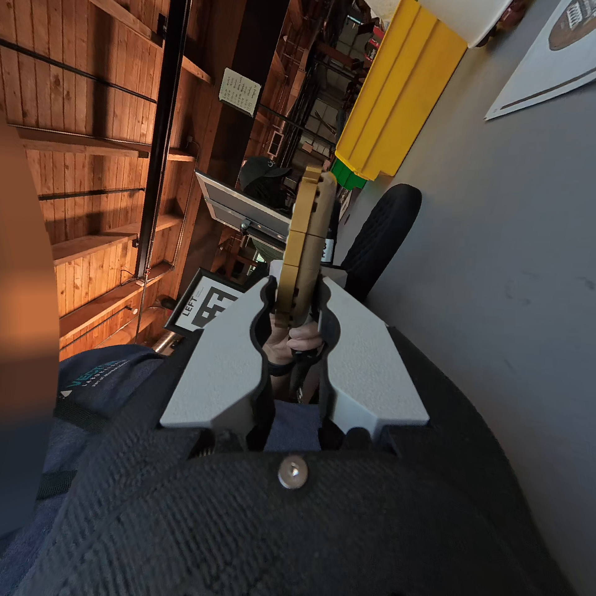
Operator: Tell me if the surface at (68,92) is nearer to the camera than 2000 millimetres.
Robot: no
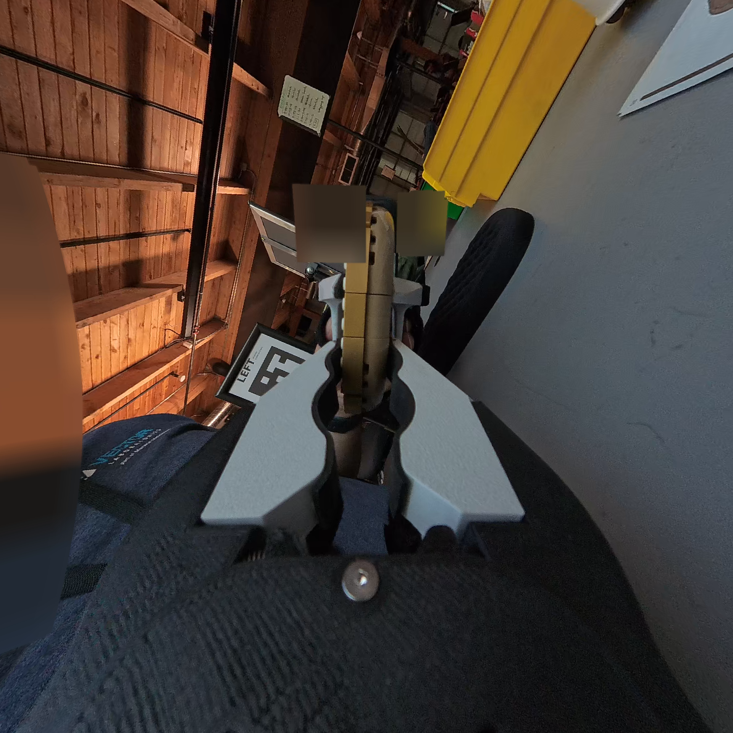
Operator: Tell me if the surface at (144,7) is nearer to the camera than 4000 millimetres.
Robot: yes
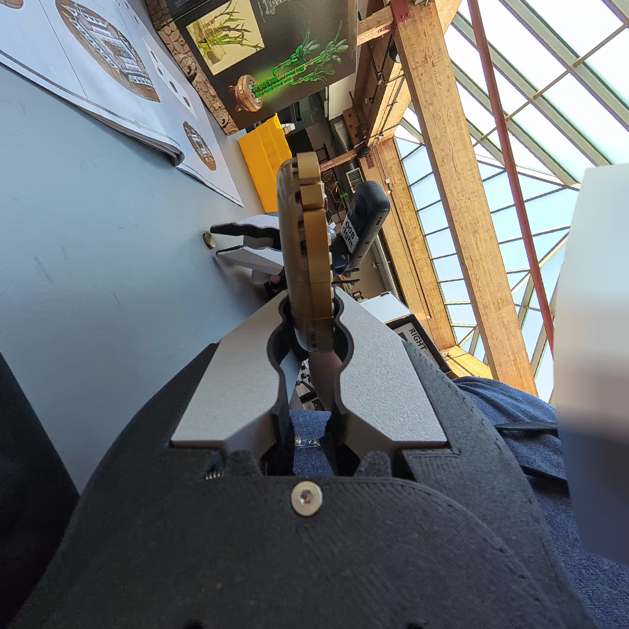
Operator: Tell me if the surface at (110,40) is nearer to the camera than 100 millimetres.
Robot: no
